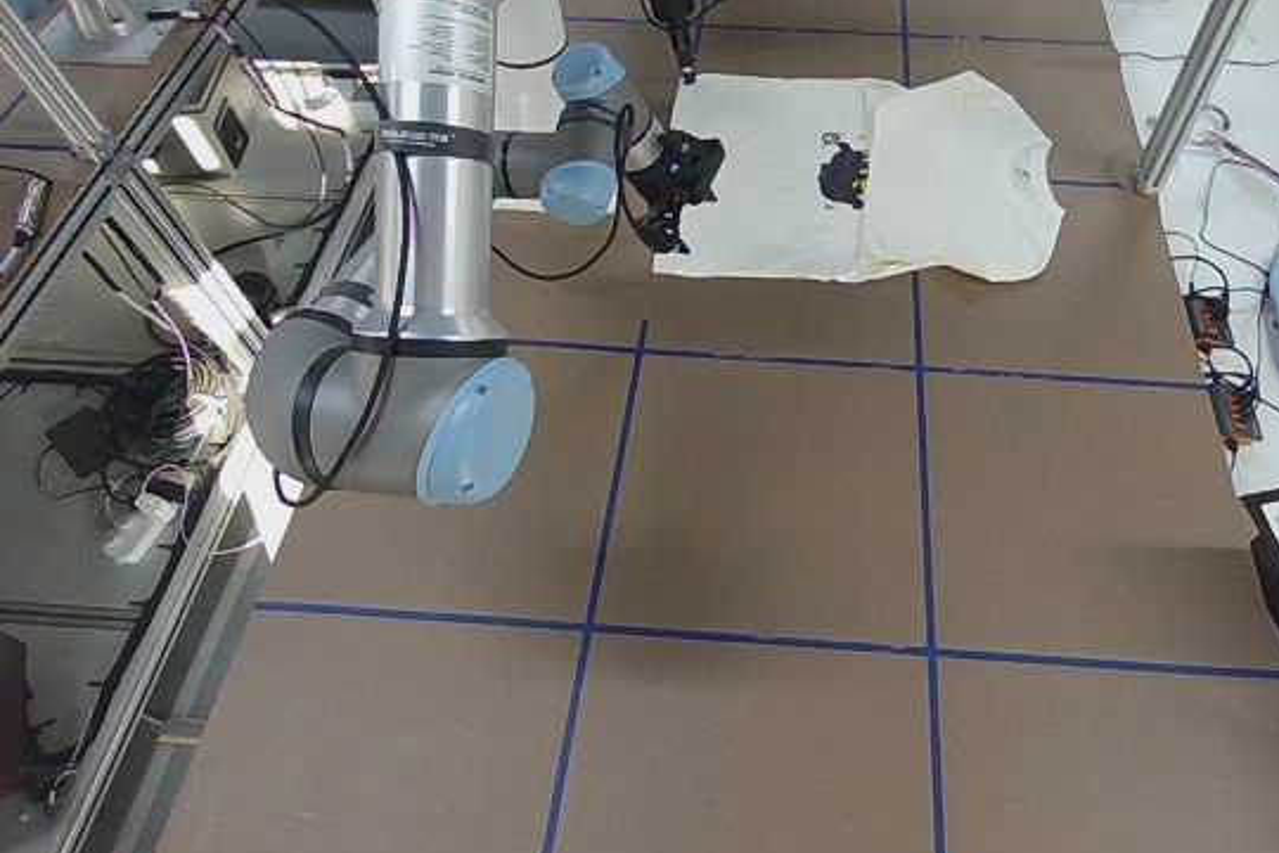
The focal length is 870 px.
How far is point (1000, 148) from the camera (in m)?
1.502
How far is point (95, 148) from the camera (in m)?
1.506
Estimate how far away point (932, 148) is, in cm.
150.0
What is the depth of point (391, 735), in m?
0.953
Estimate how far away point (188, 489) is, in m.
1.883
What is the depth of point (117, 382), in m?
2.045
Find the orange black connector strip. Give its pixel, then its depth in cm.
(1232, 392), 128.7 cm
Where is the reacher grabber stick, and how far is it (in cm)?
(1211, 136), 166.4 cm
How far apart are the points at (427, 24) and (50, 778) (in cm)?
169.9
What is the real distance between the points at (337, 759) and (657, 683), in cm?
34.7
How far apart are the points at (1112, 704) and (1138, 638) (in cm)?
8.8
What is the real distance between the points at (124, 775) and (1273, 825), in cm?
194.2
